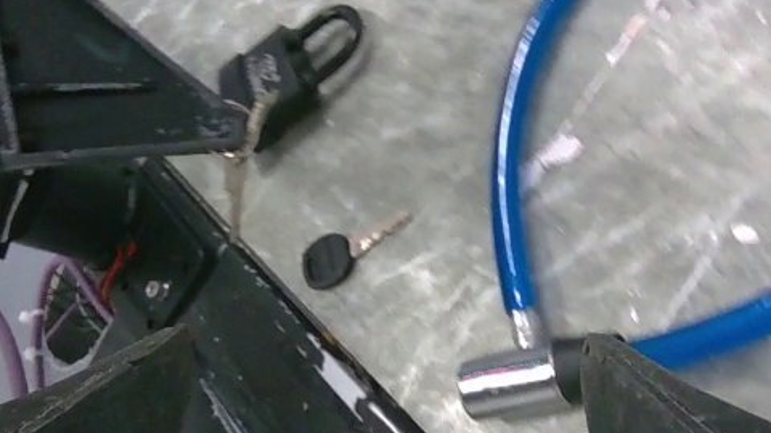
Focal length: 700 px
If you convert top-origin pixel y to y-up coordinates using y' = height - y, which has the larger y', the lock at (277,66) or the key at (334,250)? the lock
If you crop this photo from the bottom edge upward, is the key at (334,250) the last of the two to be cut away, compared with the lock? no
If a left-to-right scan line sweeps across the photo, does it pass the gripper after or before the lock? after
